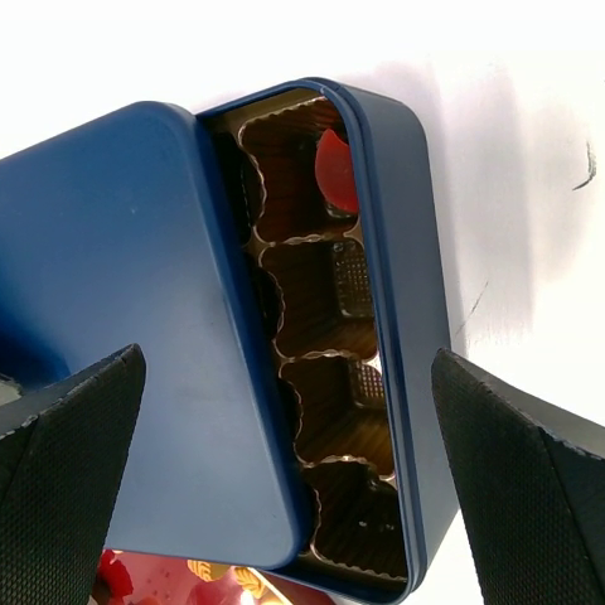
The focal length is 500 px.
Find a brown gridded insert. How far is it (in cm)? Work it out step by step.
Location: (306, 246)
Opposite edges: (272, 98), (370, 581)
Span in pixels = sqrt((370 - 272)^2 + (581 - 98)^2) = 493 px
Actual span: about 17.3 cm
Distance = focal length * actual span / span in pixels = 500 * 17.3 / 493 = 17.5 cm
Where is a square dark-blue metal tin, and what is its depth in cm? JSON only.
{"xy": [163, 227], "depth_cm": 16.9}
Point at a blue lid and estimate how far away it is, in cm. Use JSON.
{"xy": [126, 189], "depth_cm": 17.1}
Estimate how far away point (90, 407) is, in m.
0.11
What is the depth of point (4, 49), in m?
0.32
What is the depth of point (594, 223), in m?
0.16
